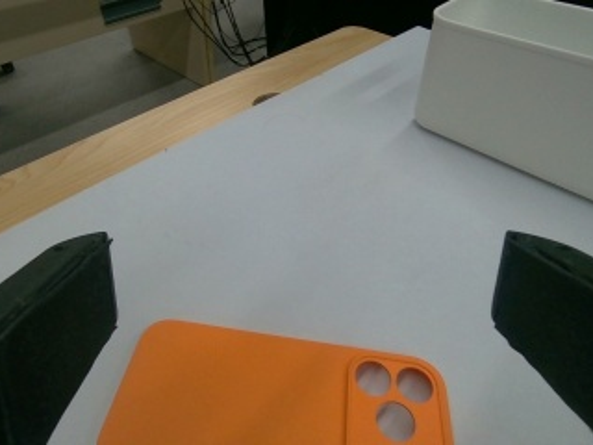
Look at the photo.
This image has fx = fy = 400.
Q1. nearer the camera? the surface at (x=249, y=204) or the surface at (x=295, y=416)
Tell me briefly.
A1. The surface at (x=295, y=416), it seems.

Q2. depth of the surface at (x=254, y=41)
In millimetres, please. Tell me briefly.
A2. Somewhere near 1861 millimeters.

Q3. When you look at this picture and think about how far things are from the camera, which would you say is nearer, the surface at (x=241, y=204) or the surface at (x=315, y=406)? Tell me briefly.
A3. The surface at (x=315, y=406), I think.

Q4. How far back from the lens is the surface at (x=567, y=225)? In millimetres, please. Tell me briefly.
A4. That's 294 millimeters.

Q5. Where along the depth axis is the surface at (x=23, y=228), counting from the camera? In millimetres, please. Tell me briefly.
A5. Estimated at 260 millimeters.

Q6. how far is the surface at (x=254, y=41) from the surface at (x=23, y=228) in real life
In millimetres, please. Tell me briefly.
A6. Straight line: 1812 millimeters.

